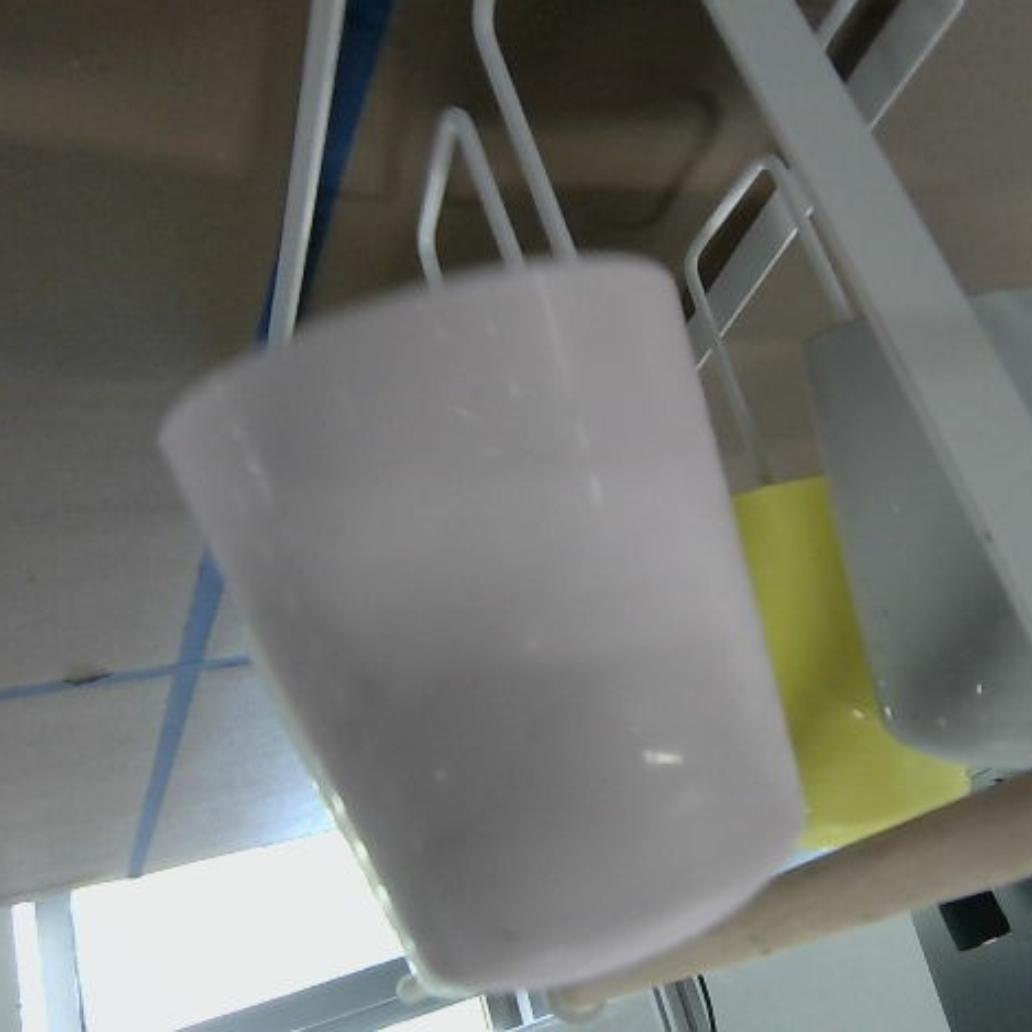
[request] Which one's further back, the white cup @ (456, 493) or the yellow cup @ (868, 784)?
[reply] The yellow cup.
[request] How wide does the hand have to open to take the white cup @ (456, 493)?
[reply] Approximately 7.7 centimeters.
